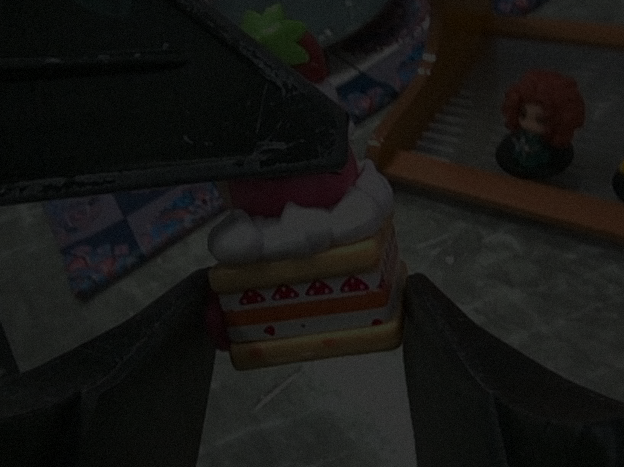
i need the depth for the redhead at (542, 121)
34.1 cm or so.
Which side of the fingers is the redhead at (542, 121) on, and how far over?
From here, 12.6 cm to the right.
